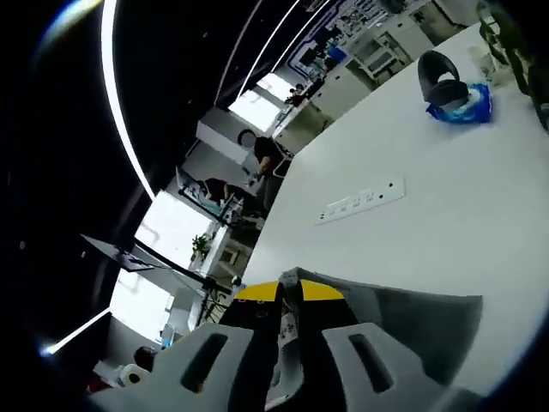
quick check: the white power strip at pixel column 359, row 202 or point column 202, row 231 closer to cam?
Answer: the white power strip at pixel column 359, row 202
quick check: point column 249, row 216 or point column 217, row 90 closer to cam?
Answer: point column 249, row 216
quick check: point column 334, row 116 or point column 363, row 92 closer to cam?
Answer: point column 363, row 92
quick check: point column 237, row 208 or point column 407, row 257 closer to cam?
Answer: point column 407, row 257
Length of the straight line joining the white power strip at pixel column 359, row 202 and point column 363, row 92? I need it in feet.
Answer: 7.6 ft
